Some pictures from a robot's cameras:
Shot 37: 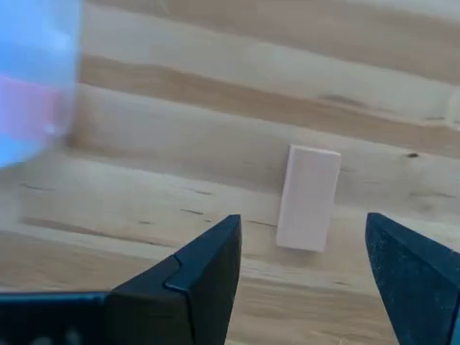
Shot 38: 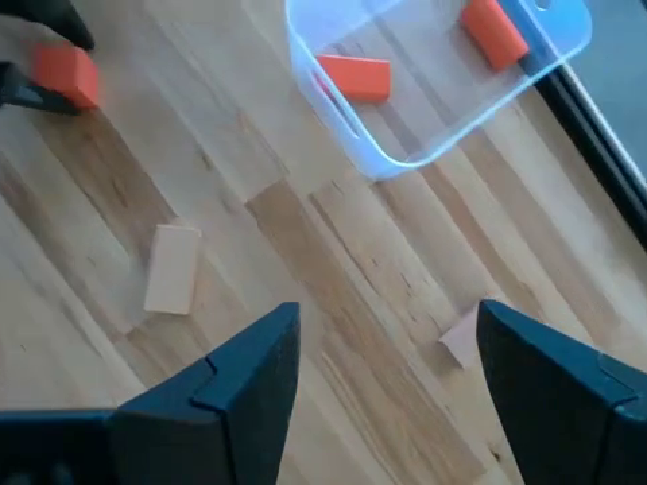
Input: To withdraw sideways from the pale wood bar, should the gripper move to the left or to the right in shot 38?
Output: right
